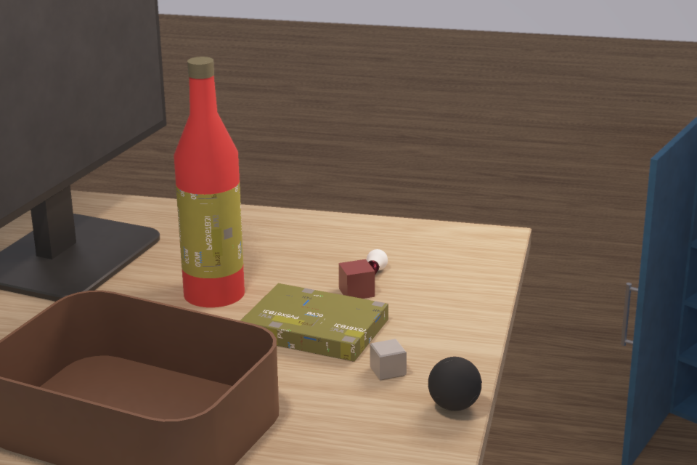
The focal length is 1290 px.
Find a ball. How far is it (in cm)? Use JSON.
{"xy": [454, 383], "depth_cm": 133.0}
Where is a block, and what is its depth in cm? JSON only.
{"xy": [388, 359], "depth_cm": 141.1}
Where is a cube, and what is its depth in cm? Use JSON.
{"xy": [356, 279], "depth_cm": 158.1}
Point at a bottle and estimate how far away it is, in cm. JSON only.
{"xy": [208, 198], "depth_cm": 151.7}
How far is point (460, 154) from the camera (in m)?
4.592
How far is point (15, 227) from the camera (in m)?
1.799
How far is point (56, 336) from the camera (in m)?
1.420
